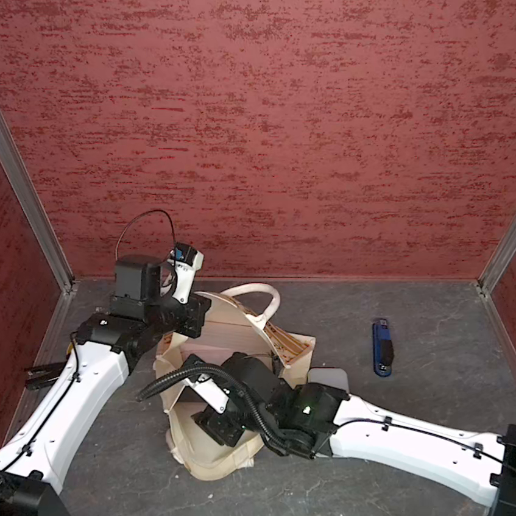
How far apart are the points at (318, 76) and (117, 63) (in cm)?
37.7
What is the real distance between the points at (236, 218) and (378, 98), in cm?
41.1
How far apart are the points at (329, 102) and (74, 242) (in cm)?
72.8
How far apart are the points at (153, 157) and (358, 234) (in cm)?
53.5
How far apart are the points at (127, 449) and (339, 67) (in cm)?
86.5
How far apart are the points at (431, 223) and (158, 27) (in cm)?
75.3
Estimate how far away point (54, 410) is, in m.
0.48
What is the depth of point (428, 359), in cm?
107.5
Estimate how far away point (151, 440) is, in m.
0.94
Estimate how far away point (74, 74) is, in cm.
84.3
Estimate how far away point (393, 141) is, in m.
0.94
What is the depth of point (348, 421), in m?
0.50
